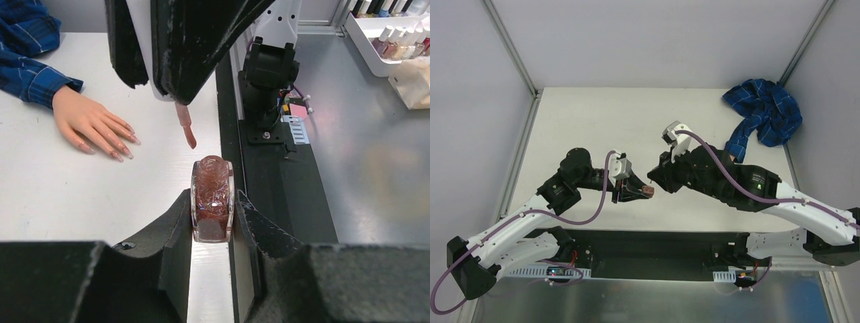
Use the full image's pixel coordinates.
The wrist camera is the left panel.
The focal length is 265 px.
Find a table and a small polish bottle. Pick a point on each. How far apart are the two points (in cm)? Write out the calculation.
Table: pixel (101, 202), depth ≈ 41.4 cm
Small polish bottle: pixel (212, 209), depth ≈ 12.3 cm
Gap in the image plane ≈ 18.4 cm
Depth gap = 41.4 − 12.3 = 29.1 cm
Total distance = √(gap in the image plane² + depth gap²) = √(18.4² + 29.1²) = 34.4 cm
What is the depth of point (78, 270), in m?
0.032
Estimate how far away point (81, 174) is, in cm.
43.8
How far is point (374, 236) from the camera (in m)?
0.403
